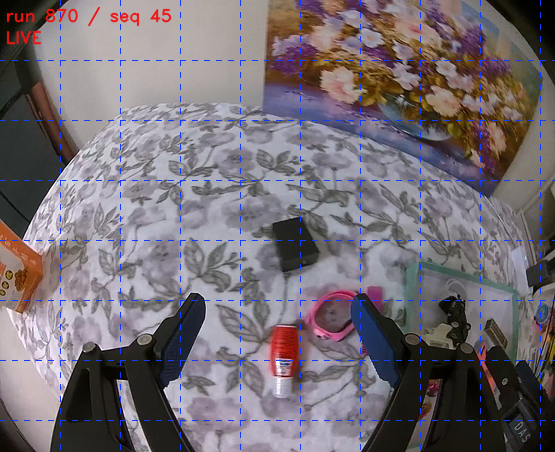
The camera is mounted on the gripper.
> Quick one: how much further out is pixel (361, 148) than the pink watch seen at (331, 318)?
Around 14 centimetres, I think.
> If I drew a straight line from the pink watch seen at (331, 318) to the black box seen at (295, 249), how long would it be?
My estimate is 9 centimetres.
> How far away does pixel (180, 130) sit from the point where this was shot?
37 centimetres, roughly.
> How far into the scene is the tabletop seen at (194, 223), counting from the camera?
That's 26 centimetres.
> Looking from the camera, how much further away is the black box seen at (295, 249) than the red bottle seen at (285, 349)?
4 centimetres farther.
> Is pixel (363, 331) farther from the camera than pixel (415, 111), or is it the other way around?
That would be pixel (415, 111).
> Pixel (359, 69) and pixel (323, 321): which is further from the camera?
Pixel (359, 69) sits farther back.
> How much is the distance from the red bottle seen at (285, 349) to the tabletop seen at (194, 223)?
I'd say 19 centimetres.
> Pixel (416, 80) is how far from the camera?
Somewhere near 24 centimetres.
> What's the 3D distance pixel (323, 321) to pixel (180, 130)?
Just about 43 centimetres.
